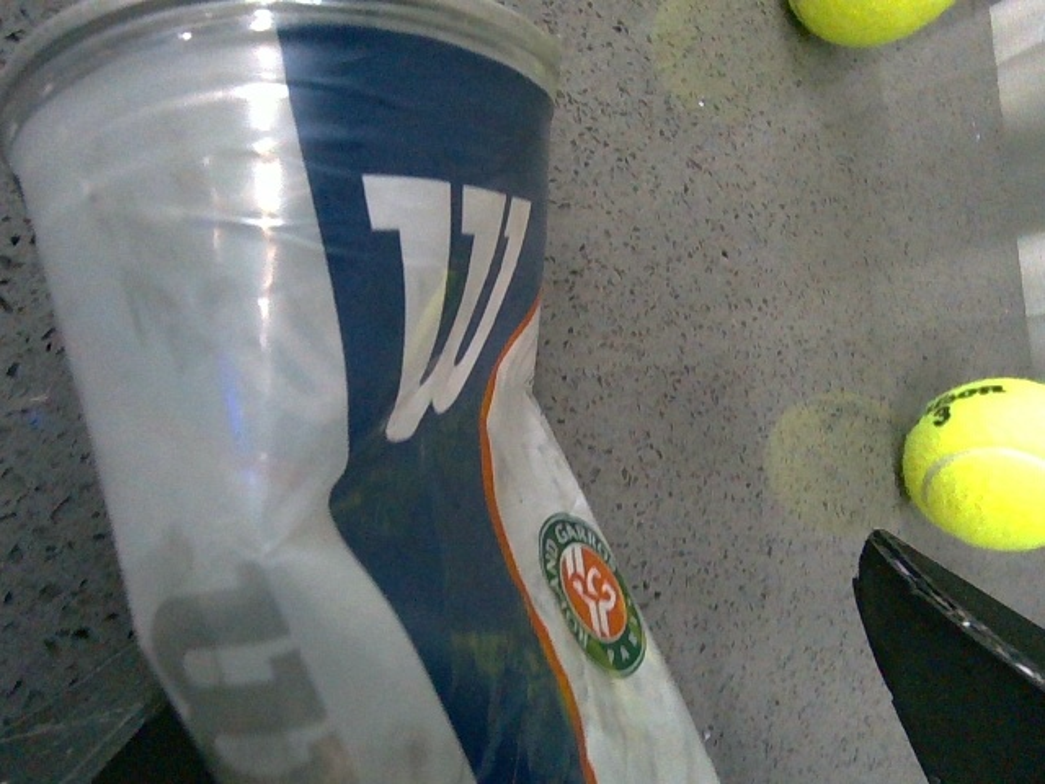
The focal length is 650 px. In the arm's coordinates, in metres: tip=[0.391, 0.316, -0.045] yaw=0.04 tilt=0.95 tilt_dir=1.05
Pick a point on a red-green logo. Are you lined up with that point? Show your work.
Red-green logo: pixel (590, 596)
Spot straight below the gripper: (527, 545)
Error right in the picture ≈ 0.016 m
Error up in the picture ≈ -0.009 m
Picture right, in the arm's axes = (cos(yaw), sin(yaw)) = (cos(0.04), sin(0.04)) = (0.999, 0.040)
Picture up, in the arm's axes = (-sin(yaw), cos(yaw)) = (-0.040, 0.999)
Move = error right × picture right + error up × picture up = 0.016 × (0.999, 0.040) + (-0.009) × (-0.040, 0.999) = (0.016, -0.008) m
Target = tip + move = (0.391, 0.316) + (0.016, -0.008) = (0.407, 0.308) m
Length of the move = √(0.016² + (-0.008)²) = 0.018 m
Lined up (within 0.02 m)? 0.018 < 0.02, so yes
